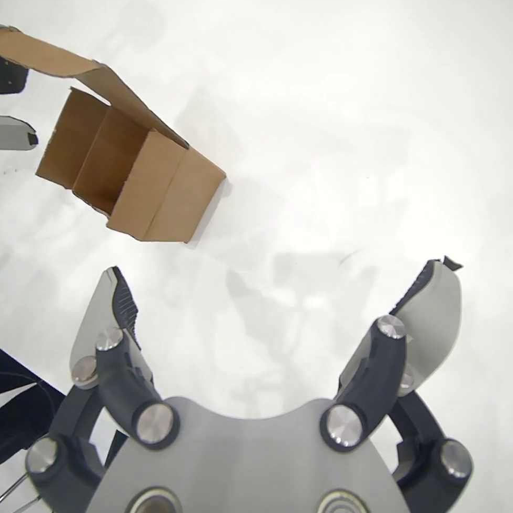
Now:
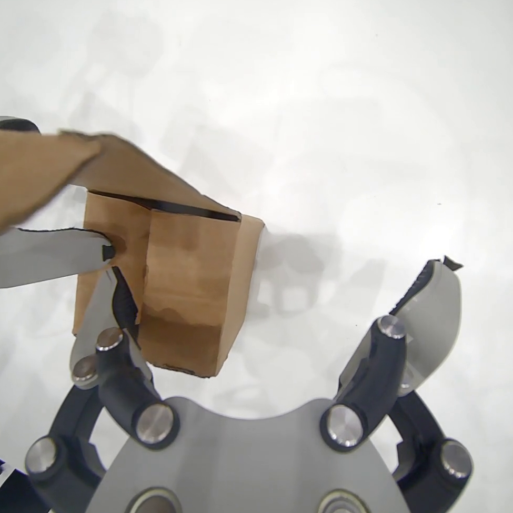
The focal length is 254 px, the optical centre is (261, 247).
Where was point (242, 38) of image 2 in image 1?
[242, 39]
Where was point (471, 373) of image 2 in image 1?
hidden
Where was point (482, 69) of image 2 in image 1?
[420, 75]
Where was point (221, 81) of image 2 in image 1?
[223, 70]
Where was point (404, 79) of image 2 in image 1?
[357, 79]
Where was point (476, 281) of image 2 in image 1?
[396, 240]
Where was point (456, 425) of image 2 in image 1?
hidden
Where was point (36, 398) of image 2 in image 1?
[50, 300]
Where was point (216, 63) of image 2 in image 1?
[221, 56]
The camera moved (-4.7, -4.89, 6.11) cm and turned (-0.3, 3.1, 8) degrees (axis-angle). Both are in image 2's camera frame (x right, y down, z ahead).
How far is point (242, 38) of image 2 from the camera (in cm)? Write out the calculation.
Same point in image 1: (242, 39)
Lens distortion: too large to triangulate
Depth: about 18.7 cm
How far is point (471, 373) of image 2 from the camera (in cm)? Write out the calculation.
Same point in image 1: hidden, so can't triangulate
Depth: about 18.0 cm
